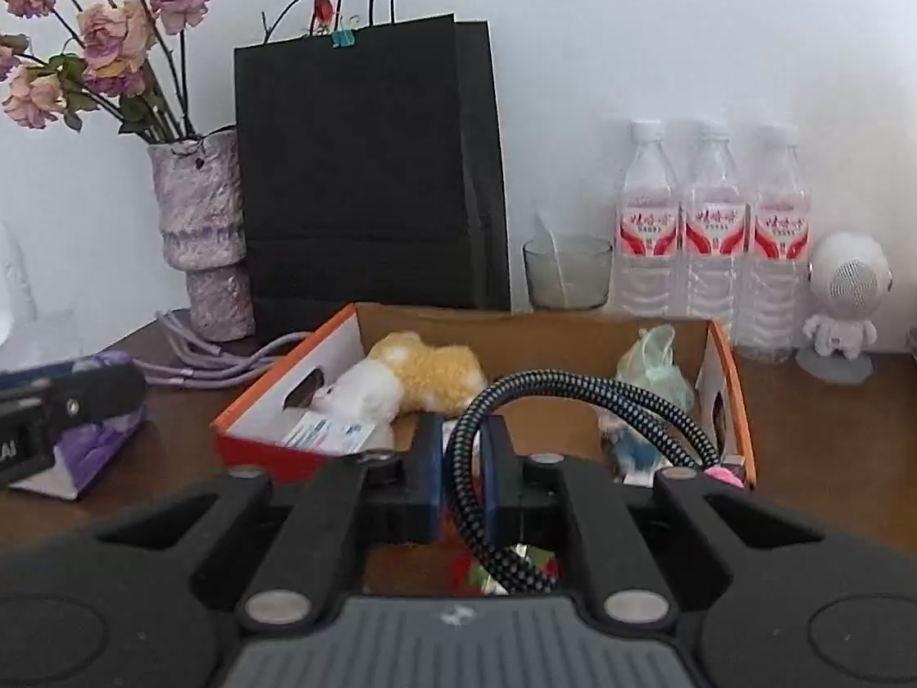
Input: Ignoring left and right, is the black paper bag seen at (369, 145) up or down from the white figurine seen at (847, 267) in the picture?
Output: up
Input: quick one: does the black paper bag seen at (369, 145) move right or left to get to the white figurine seen at (847, 267)?
Output: right
Input: If the gripper fingers can only open to 100 millimeters, is the black paper bag seen at (369, 145) narrow enough to fit between them? Answer yes or no.
Output: No
